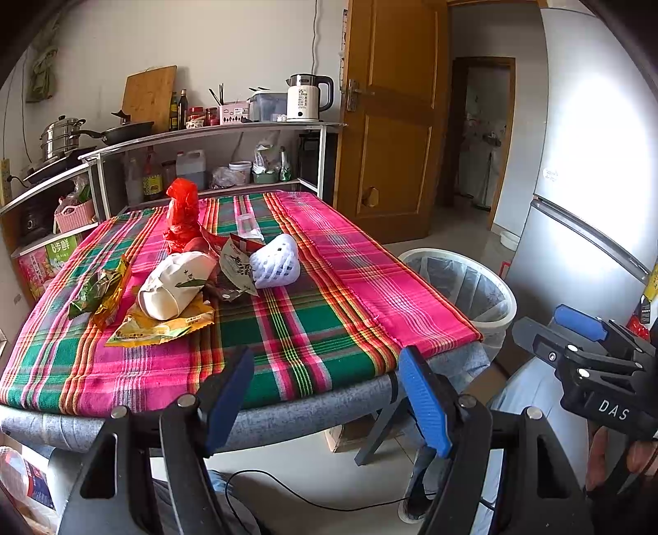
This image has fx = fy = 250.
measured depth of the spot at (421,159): 139.1 centimetres
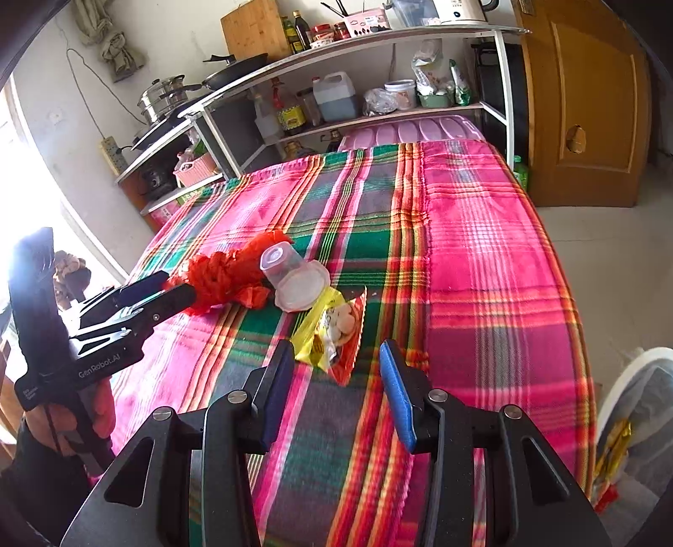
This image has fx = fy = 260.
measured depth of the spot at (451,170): 25.3 centimetres
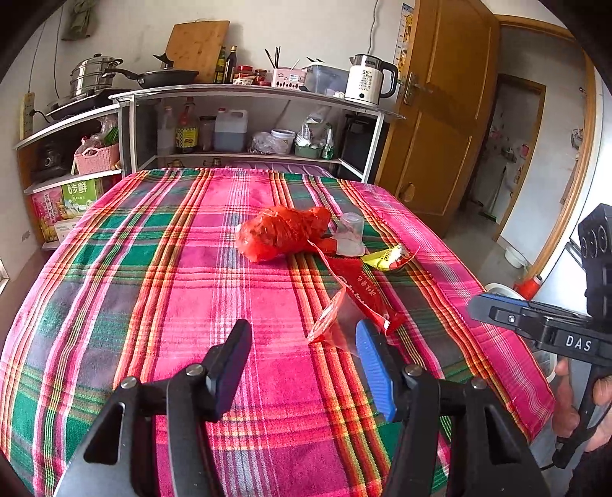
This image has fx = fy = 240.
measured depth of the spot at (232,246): 24.7 centimetres
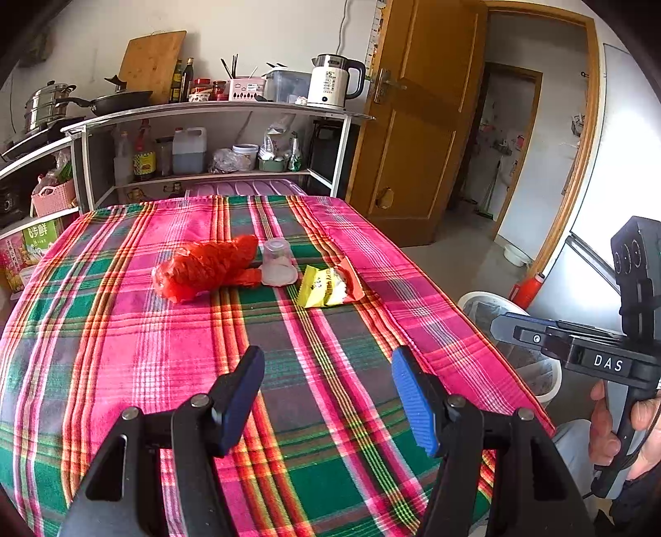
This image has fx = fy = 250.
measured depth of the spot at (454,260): 160.4 centimetres
